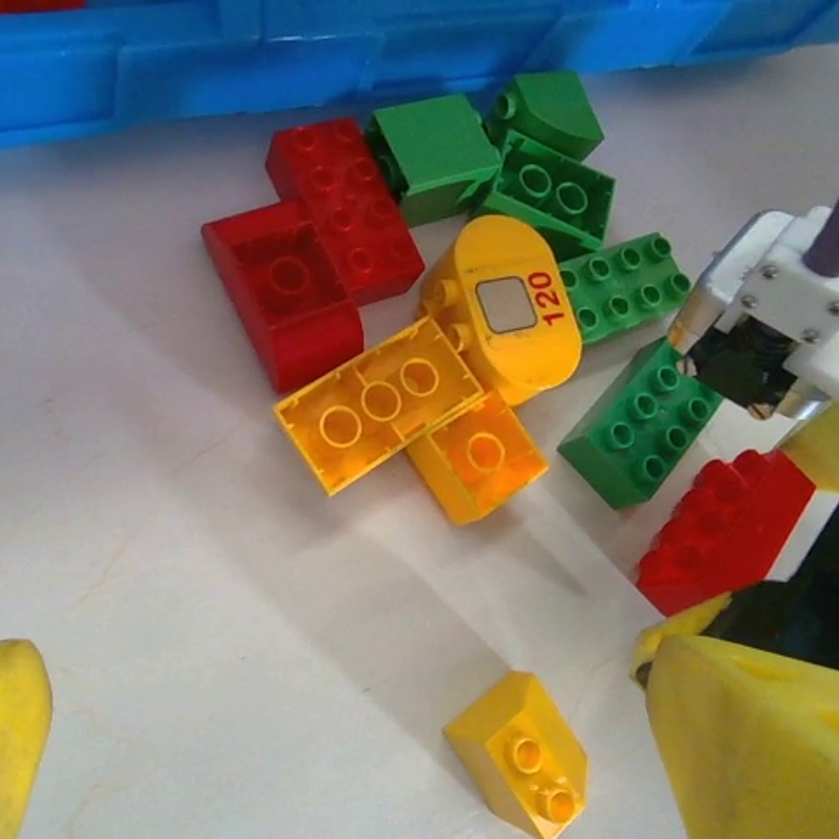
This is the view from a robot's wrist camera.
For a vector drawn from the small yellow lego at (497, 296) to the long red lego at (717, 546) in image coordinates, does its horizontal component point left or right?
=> right
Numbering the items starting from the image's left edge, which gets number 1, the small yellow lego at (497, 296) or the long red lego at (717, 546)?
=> the small yellow lego
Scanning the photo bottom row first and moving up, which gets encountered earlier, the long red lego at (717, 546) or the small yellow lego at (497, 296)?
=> the long red lego
